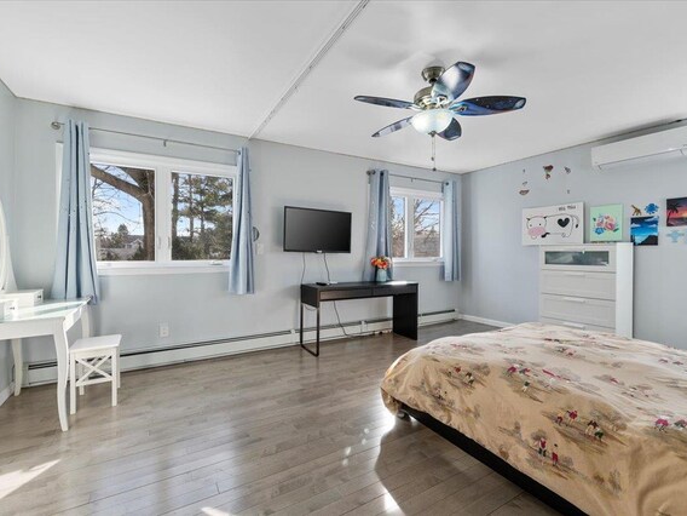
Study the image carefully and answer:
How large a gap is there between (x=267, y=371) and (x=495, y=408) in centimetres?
222

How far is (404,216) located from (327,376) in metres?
2.88

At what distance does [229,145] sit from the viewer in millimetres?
3733

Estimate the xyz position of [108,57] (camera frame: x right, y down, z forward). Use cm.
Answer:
(-158, -135, 228)

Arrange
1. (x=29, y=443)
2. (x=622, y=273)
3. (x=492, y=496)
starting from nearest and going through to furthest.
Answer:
(x=492, y=496)
(x=29, y=443)
(x=622, y=273)

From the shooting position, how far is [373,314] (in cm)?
469

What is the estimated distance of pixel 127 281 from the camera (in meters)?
3.26

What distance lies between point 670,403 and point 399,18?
2.26 meters

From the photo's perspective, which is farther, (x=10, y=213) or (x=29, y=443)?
(x=10, y=213)

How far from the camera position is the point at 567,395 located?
1.42 metres

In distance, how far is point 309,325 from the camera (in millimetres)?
4214

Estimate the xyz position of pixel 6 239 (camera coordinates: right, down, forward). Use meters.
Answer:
(-2.57, -0.14, 2.60)

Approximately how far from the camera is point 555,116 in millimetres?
3204

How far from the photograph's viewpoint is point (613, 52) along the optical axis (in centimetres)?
217

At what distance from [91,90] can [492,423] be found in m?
3.66

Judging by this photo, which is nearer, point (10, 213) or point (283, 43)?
point (283, 43)

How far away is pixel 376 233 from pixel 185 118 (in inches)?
102

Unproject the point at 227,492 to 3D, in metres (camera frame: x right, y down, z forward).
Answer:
(-0.55, 1.12, 1.62)

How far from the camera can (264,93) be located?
2.81 m

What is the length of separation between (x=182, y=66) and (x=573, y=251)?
413 centimetres

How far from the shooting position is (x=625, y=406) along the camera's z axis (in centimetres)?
133

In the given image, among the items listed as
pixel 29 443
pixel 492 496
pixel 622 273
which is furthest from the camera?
pixel 622 273

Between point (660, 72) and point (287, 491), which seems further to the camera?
point (660, 72)
